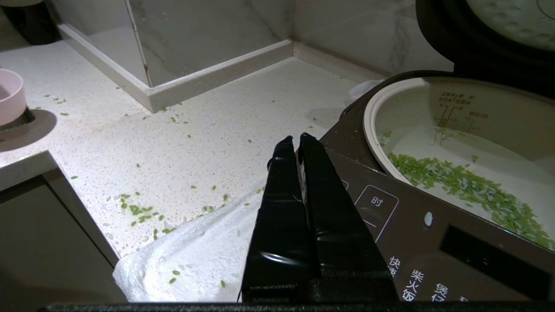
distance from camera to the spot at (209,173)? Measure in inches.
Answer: The depth is 16.8 in.
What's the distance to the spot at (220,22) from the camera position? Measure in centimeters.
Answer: Looks like 55.9 cm.
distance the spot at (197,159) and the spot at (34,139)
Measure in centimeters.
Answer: They're about 27.9 cm apart.
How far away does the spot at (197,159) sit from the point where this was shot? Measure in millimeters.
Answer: Roughly 448 mm from the viewpoint.
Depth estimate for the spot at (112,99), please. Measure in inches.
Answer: 21.9 in, roughly.
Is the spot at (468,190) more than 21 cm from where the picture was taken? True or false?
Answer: True
